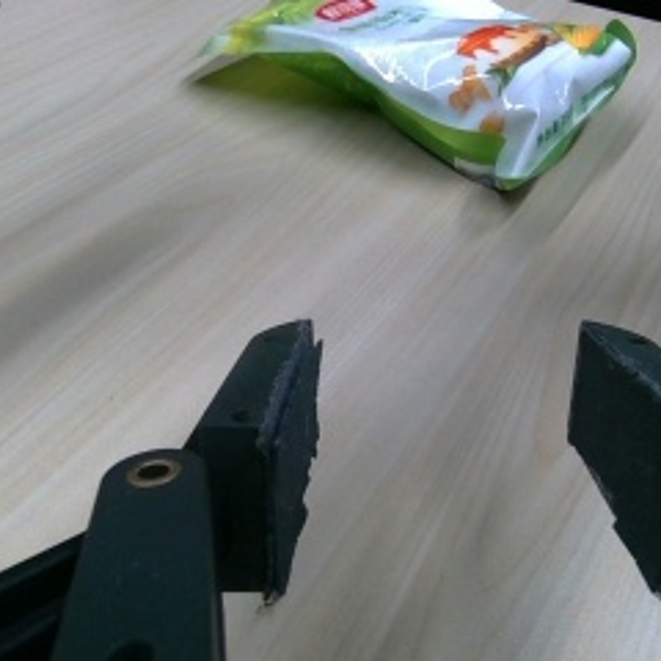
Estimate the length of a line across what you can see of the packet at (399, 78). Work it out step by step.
True size ≈ 19.5 cm
Edges: (207, 47), (593, 111)
Size in pixels = √((593 − 207)² + (111 − 47)²) = 391 px
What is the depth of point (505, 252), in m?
0.240
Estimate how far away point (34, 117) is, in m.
0.296
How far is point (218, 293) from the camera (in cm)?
22.1
